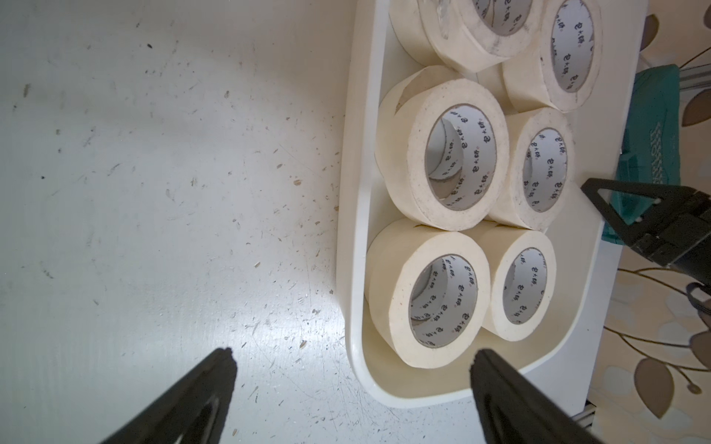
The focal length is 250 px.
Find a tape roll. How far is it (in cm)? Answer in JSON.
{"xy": [428, 285], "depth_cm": 29.9}
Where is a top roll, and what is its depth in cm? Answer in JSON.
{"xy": [477, 33], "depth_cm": 19.1}
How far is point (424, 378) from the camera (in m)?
0.220
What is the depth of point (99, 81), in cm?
16.0
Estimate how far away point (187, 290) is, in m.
0.198
